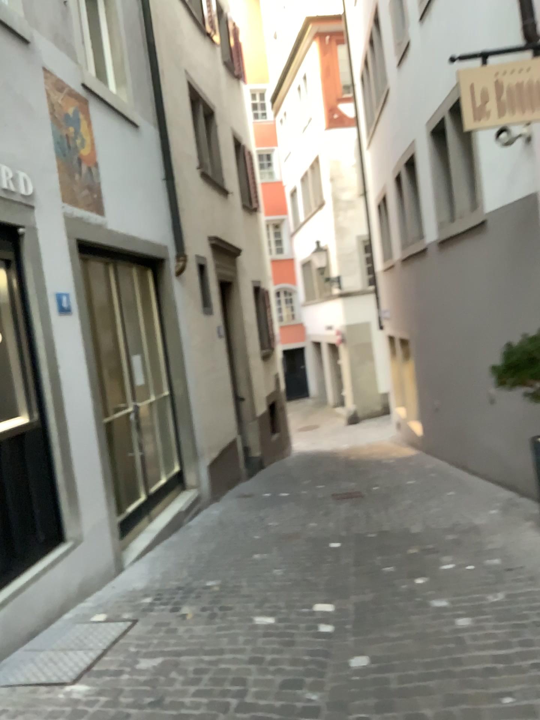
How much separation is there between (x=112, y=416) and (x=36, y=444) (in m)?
0.98

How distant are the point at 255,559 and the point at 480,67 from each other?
3.71 m

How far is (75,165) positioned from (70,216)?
0.45 metres

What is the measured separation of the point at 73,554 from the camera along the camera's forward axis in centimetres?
387

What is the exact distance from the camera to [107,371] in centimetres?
477

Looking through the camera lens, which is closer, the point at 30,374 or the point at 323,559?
the point at 30,374

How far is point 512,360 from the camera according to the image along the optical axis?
423cm

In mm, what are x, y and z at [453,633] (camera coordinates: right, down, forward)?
(875, 1334, 2869)

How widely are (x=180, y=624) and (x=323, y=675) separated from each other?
1016 millimetres

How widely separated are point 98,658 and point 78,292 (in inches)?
96.8

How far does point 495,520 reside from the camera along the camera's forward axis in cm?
472

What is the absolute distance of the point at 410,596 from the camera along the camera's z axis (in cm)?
340

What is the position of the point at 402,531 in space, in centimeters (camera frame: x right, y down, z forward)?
(105, 141, 473)

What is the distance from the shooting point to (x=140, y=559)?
15.5ft

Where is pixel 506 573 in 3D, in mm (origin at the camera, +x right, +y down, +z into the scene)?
(1390, 1297, 3531)

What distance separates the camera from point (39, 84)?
402cm

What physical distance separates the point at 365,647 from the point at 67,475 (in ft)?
7.19

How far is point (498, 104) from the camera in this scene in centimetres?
393

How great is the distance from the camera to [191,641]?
310 centimetres
